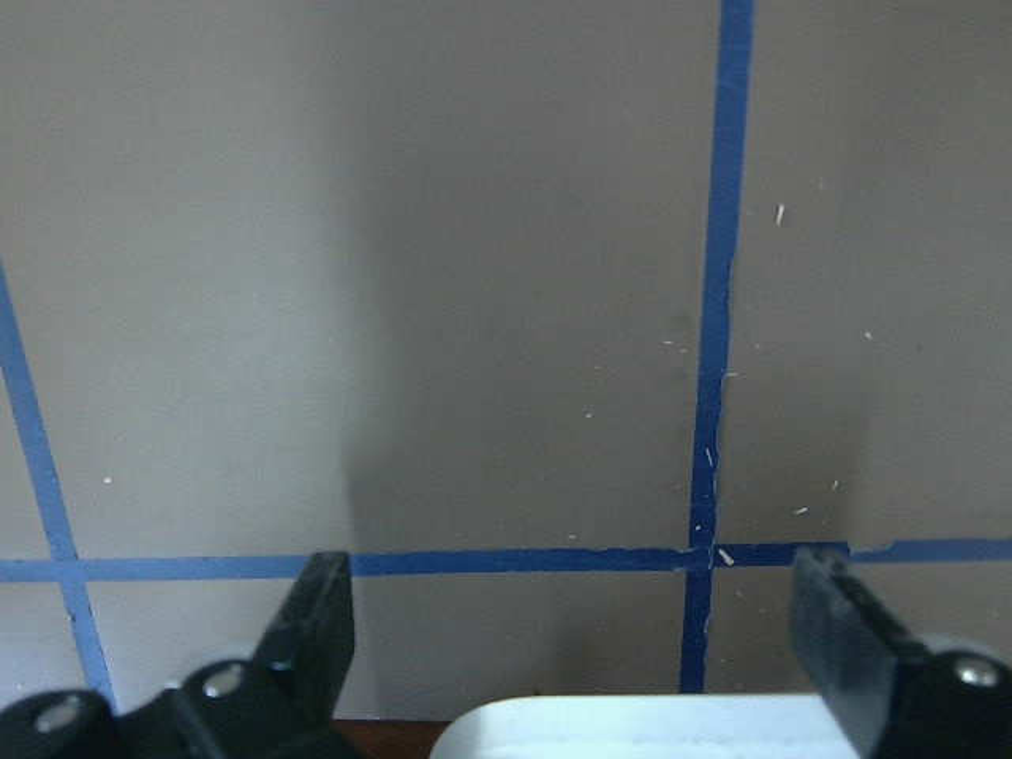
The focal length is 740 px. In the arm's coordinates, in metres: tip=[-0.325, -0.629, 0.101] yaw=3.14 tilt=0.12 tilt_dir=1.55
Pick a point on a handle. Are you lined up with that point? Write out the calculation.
Handle: pixel (633, 732)
Spot straight below the gripper: (558, 397)
Gap right in the picture ≈ 0.009 m
Gap up in the picture ≈ -0.010 m
Picture right, in the arm's axes = (cos(yaw), sin(yaw)) = (cos(3.14), sin(3.14)) = (-1.000, 0.002)
Picture up, in the arm's axes = (-sin(yaw), cos(yaw)) = (-0.002, -1.000)
Move = gap right × picture right + gap up × picture up = 0.009 × (-1.000, 0.002) + (-0.010) × (-0.002, -1.000) = (-0.009, 0.010) m
New position = tip + move = (-0.325, -0.629) + (-0.009, 0.010) = (-0.334, -0.619) m
Length of the move = √((-0.009)² + 0.010²) = 0.013 m
Lined up (within 0.02 m)? 0.013 < 0.02, so yes
